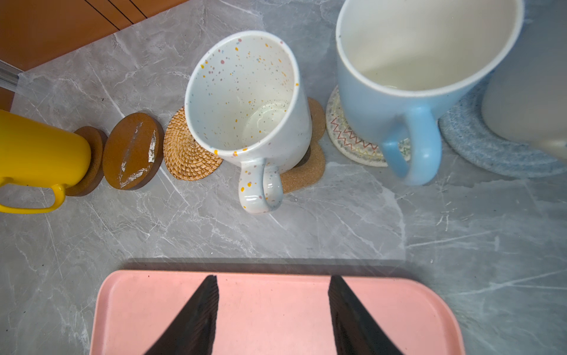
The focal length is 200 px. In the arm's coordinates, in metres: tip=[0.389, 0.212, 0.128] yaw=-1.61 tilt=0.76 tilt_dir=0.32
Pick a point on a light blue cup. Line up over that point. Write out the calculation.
Light blue cup: pixel (418, 49)
Spot straight below the gripper: (311, 251)
Offset right in the image ≈ 0.097 m
Offset up in the image ≈ 0.146 m
Image right, in the arm's axes = (cos(yaw), sin(yaw)) = (cos(-1.61), sin(-1.61)) = (-0.039, -0.999)
Image up, in the arm's axes = (-sin(yaw), cos(yaw)) = (0.999, -0.039)
Move = offset right × image right + offset up × image up = 0.097 × (-0.039, -0.999) + 0.146 × (0.999, -0.039) = (0.142, -0.103) m
New position = tip + move = (0.389, 0.212) + (0.142, -0.103) = (0.531, 0.109) m
Distance to move = √(0.142² + (-0.103)²) = 0.175 m
Lined up before the move (within 0.02 m)? 0.175 ≥ 0.02, so no
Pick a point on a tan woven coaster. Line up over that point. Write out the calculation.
Tan woven coaster: pixel (190, 163)
Spot straight below the gripper: (311, 251)
Offset right in the image ≈ -0.151 m
Offset up in the image ≈ 0.098 m
Image right, in the arm's axes = (cos(yaw), sin(yaw)) = (cos(-1.61), sin(-1.61)) = (-0.039, -0.999)
Image up, in the arm's axes = (-sin(yaw), cos(yaw)) = (0.999, -0.039)
Move = offset right × image right + offset up × image up = -0.151 × (-0.039, -0.999) + 0.098 × (0.999, -0.039) = (0.104, 0.147) m
New position = tip + move = (0.389, 0.212) + (0.104, 0.147) = (0.493, 0.359) m
Distance to move = √(0.104² + 0.147²) = 0.180 m
Lined up before the move (within 0.02 m)? 0.180 ≥ 0.02, so no
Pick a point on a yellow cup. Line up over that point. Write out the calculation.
Yellow cup: pixel (44, 154)
Spot straight below the gripper: (311, 251)
Offset right in the image ≈ -0.320 m
Offset up in the image ≈ 0.108 m
Image right, in the arm's axes = (cos(yaw), sin(yaw)) = (cos(-1.61), sin(-1.61)) = (-0.039, -0.999)
Image up, in the arm's axes = (-sin(yaw), cos(yaw)) = (0.999, -0.039)
Move = offset right × image right + offset up × image up = -0.320 × (-0.039, -0.999) + 0.108 × (0.999, -0.039) = (0.120, 0.315) m
New position = tip + move = (0.389, 0.212) + (0.120, 0.315) = (0.509, 0.527) m
Distance to move = √(0.120² + 0.315²) = 0.337 m
Lined up before the move (within 0.02 m)? 0.337 ≥ 0.02, so no
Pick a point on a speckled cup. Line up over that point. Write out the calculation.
Speckled cup: pixel (247, 107)
Spot straight below the gripper: (311, 251)
Offset right in the image ≈ -0.059 m
Offset up in the image ≈ 0.143 m
Image right, in the arm's axes = (cos(yaw), sin(yaw)) = (cos(-1.61), sin(-1.61)) = (-0.039, -0.999)
Image up, in the arm's axes = (-sin(yaw), cos(yaw)) = (0.999, -0.039)
Move = offset right × image right + offset up × image up = -0.059 × (-0.039, -0.999) + 0.143 × (0.999, -0.039) = (0.145, 0.053) m
New position = tip + move = (0.389, 0.212) + (0.145, 0.053) = (0.534, 0.265) m
Distance to move = √(0.145² + 0.053²) = 0.154 m
Lined up before the move (within 0.02 m)? 0.154 ≥ 0.02, so no
